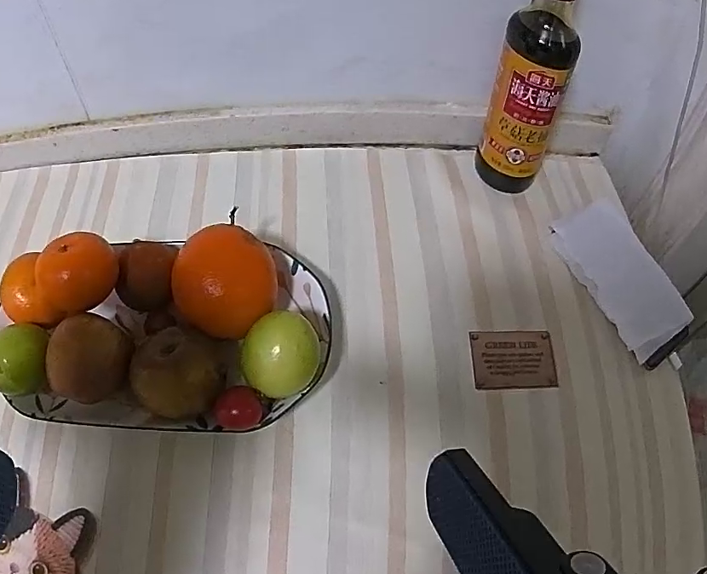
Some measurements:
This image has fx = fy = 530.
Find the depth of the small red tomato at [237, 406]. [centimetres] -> I'd estimate 32.3 cm.
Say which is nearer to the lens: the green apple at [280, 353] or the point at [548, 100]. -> The green apple at [280, 353], it seems.
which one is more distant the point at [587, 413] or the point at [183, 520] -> It's the point at [587, 413].
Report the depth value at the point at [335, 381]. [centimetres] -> The point at [335, 381] sits about 38.6 cm away.
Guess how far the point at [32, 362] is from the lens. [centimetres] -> About 31.5 cm from the camera.
